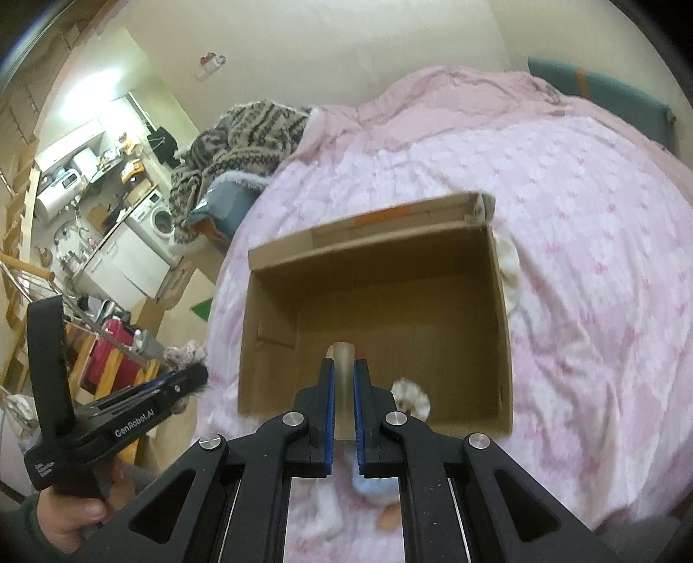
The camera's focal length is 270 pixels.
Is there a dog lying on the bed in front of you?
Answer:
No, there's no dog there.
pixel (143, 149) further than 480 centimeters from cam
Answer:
no
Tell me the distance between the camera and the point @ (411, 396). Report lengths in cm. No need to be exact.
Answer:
26 centimeters
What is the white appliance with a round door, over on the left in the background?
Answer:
It is a front-loading washing machine.
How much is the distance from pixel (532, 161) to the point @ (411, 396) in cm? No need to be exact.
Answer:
61 centimeters
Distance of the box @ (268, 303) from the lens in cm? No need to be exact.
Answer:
35 centimeters
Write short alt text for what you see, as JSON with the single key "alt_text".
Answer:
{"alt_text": "A gripper held over a bed with pink patterned bedding, with a kitchen area visible below to the left"}
